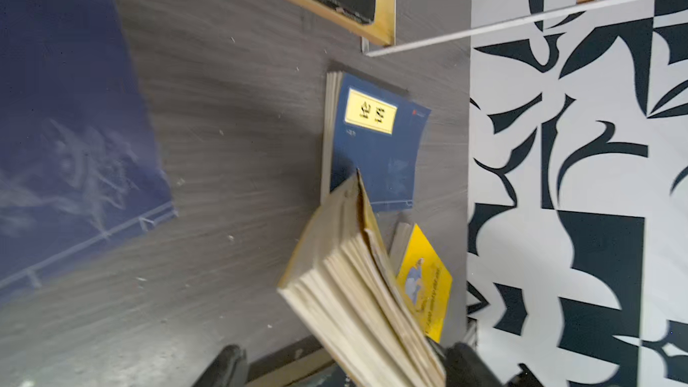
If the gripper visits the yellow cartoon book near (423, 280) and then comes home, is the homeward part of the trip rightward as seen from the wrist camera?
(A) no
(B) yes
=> (A)
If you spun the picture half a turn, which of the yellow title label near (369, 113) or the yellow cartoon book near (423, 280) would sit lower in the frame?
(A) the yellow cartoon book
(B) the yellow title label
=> (B)
